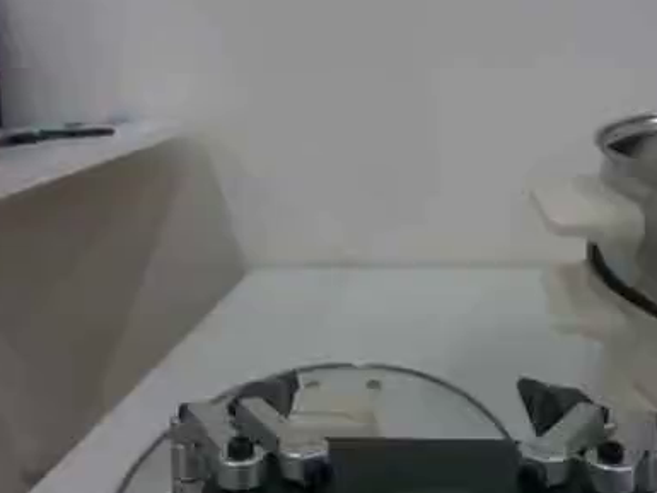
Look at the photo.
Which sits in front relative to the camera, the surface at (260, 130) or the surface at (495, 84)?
surface at (495, 84)

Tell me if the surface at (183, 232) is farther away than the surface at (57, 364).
nope

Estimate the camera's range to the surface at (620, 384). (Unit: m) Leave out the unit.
0.319

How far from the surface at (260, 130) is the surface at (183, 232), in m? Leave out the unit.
0.199

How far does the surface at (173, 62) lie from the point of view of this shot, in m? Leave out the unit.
0.750

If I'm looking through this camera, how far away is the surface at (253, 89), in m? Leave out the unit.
0.733

